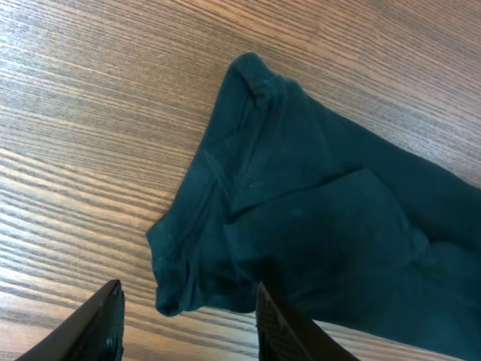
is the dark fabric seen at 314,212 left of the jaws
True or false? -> False
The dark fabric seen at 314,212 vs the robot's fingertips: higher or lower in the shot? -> Higher
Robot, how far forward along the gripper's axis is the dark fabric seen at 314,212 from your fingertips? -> Approx. 5.8 inches
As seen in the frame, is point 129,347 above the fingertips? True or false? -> False
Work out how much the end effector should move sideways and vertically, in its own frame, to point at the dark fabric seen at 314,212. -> Right: 3.7 inches, then down: 2.4 inches
